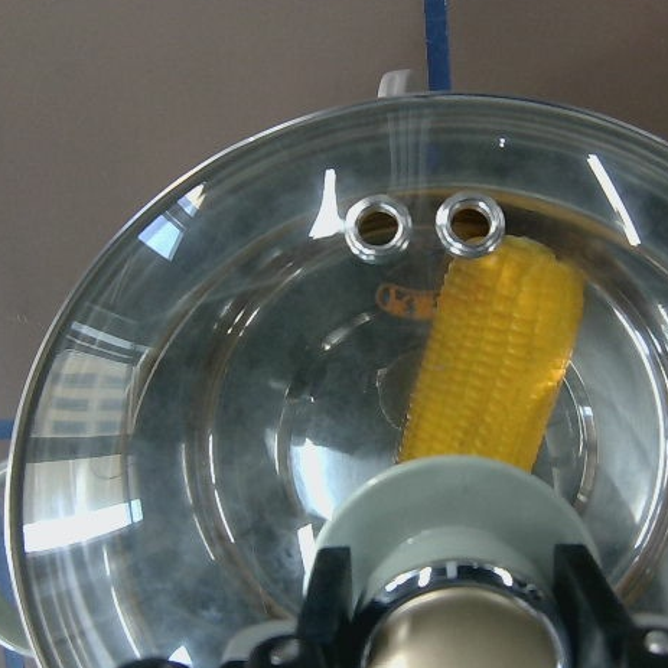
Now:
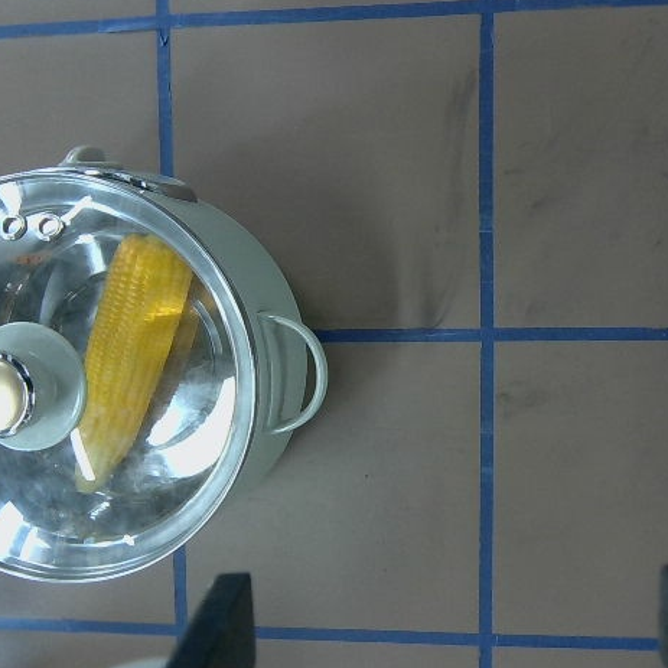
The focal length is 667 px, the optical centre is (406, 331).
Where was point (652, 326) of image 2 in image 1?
out of view
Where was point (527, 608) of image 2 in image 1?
out of view
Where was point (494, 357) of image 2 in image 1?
out of view
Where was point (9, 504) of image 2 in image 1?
out of view
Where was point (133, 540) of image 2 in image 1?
out of view
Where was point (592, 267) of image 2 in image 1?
out of view
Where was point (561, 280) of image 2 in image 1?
out of view
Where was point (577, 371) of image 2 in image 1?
out of view
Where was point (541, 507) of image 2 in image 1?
out of view
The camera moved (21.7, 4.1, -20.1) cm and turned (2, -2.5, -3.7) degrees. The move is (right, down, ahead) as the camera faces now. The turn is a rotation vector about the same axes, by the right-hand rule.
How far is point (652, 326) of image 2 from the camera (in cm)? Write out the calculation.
Same point in image 1: out of view, so can't triangulate
Depth by eye ≈ 48.8 cm
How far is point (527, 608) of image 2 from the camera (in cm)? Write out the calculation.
Same point in image 1: out of view, so can't triangulate
Depth by eye ≈ 51.3 cm
